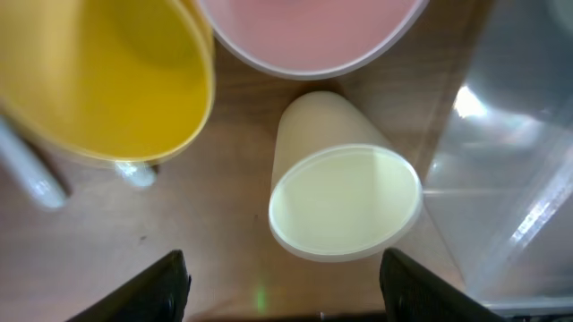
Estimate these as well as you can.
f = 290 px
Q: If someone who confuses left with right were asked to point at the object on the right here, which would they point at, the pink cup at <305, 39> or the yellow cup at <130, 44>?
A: the yellow cup
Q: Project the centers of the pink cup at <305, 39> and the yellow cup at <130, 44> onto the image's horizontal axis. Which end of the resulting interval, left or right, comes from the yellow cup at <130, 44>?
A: left
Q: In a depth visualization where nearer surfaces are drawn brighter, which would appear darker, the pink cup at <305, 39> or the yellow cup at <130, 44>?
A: the yellow cup
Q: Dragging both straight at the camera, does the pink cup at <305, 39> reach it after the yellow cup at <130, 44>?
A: no
